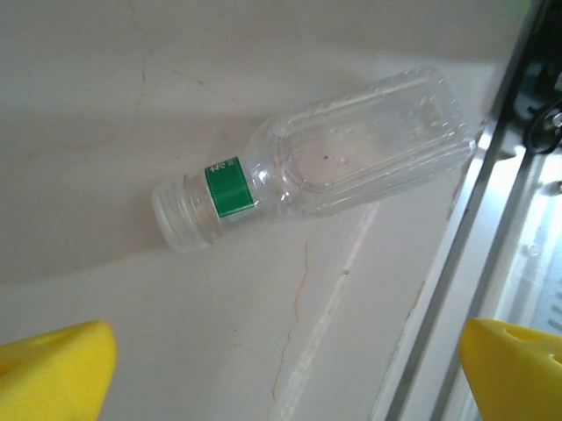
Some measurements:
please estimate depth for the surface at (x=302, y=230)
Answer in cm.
22.1

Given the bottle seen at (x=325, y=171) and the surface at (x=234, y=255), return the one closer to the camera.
bottle seen at (x=325, y=171)

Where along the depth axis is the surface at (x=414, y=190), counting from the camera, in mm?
241

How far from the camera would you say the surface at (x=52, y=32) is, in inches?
8.1

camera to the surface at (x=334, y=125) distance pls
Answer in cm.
16.8

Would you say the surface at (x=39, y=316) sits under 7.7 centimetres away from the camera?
no

